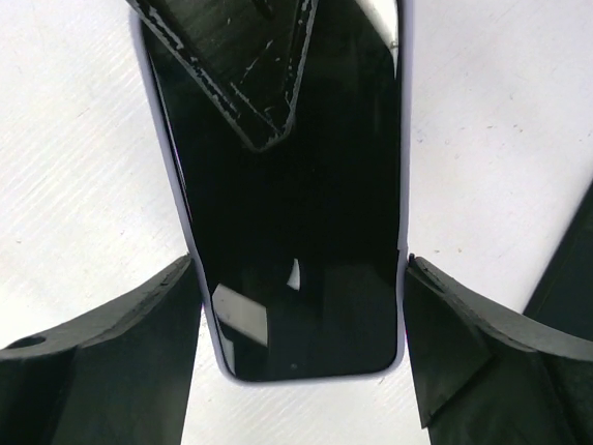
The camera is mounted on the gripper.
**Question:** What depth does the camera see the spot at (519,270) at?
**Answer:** 28.5 centimeters

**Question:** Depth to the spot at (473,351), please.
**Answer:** 8.4 centimeters

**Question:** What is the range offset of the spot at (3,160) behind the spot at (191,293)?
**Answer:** 12.6 centimeters

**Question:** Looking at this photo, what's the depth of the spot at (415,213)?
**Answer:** 27.5 centimeters

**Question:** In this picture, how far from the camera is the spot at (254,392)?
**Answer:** 28.4 centimeters

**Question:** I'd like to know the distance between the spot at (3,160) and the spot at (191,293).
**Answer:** 20.5 centimeters

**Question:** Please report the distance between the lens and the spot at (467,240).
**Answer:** 28.0 centimeters

